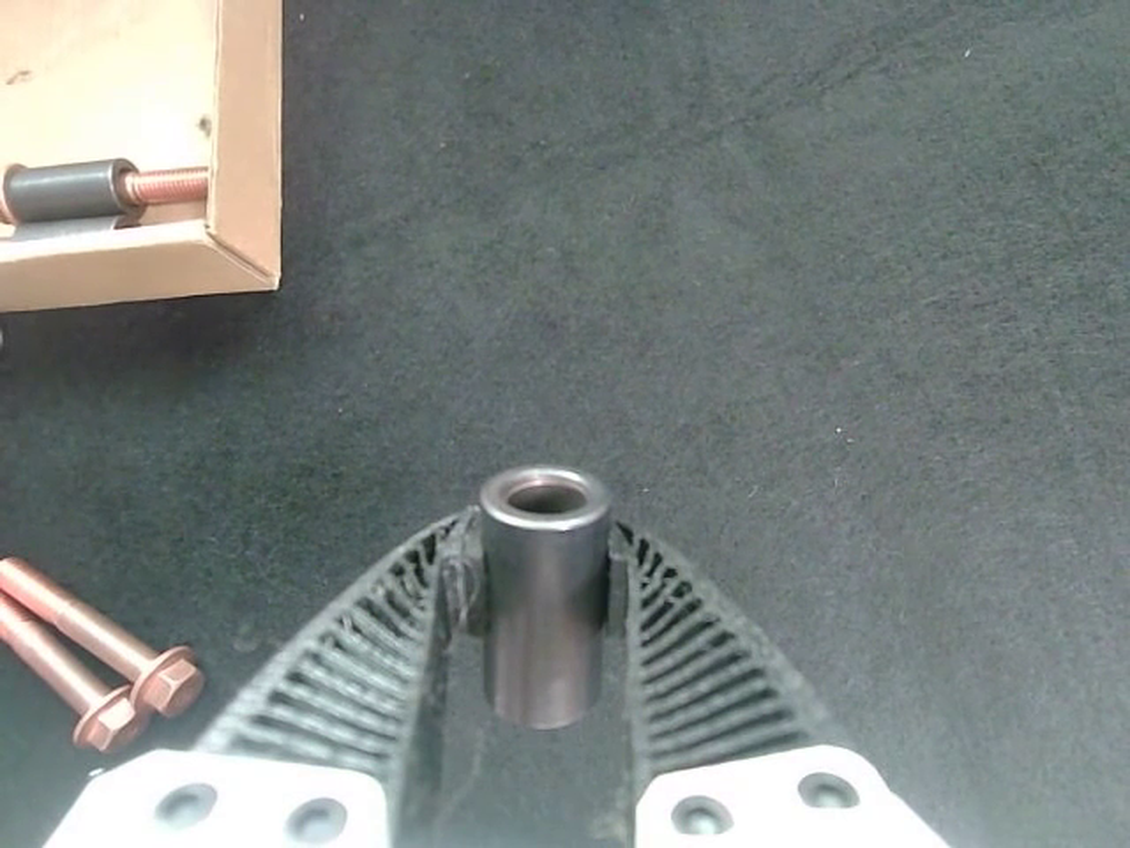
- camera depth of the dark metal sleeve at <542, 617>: 11.9 cm
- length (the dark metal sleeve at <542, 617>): 4.1 cm
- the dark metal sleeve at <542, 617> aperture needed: 1.9 cm
